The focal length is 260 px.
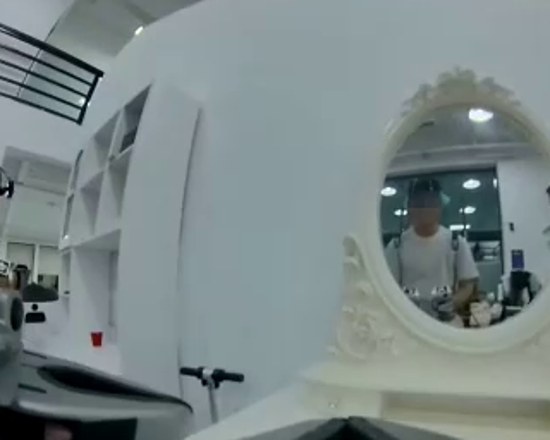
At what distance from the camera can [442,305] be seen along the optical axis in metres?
0.503

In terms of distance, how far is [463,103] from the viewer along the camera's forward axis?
567 mm

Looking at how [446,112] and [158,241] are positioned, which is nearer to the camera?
[446,112]

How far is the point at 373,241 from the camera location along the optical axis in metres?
0.605

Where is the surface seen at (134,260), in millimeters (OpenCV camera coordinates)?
(-514, 125, 943)

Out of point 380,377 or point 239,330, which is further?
point 239,330

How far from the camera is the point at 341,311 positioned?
621 mm

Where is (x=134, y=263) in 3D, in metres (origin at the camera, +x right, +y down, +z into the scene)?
(-0.514, 0.137, 0.939)

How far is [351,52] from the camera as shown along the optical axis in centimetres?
85.6

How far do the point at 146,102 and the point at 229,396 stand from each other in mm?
1158

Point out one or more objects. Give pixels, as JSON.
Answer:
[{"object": "mirror", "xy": [470, 231]}]

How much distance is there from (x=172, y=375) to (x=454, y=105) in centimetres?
132.9

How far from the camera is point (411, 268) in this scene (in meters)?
0.576

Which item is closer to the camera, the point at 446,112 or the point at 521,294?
the point at 521,294

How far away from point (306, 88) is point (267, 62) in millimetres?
310

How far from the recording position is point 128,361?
82.4 cm

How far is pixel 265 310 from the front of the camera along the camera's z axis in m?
0.787

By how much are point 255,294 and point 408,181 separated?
576 millimetres
